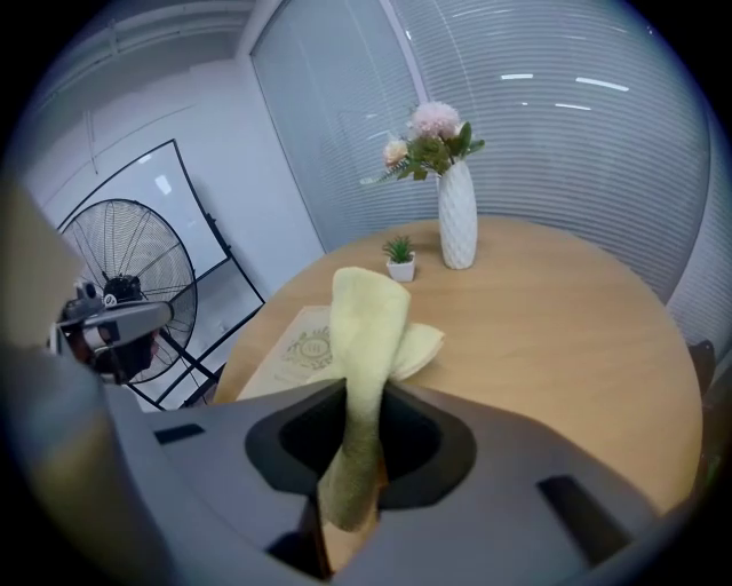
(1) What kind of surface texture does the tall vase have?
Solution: A raised diamond-like pattern
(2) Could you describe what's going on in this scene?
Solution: A gripper is holding a pale yellow cloth over a round wooden table. On the table are a white vase of flowers, a small potted plant and a flat, pale item with a printed emblem. Behind it are a large black fan, a whiteboard and windows with blinds.
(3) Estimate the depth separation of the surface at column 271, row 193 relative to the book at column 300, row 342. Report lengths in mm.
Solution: 951 millimeters
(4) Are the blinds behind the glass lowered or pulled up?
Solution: The blinds are lowered, covering the glass.
